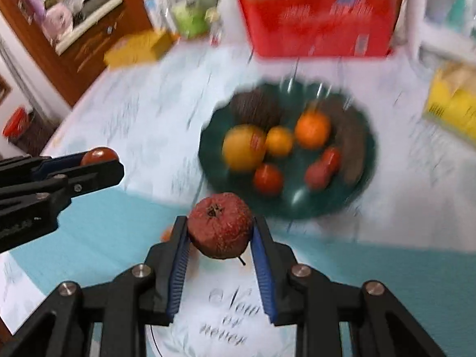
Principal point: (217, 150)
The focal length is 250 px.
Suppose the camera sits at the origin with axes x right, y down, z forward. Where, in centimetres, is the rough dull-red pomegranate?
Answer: 0.1, 3.1, 10.3
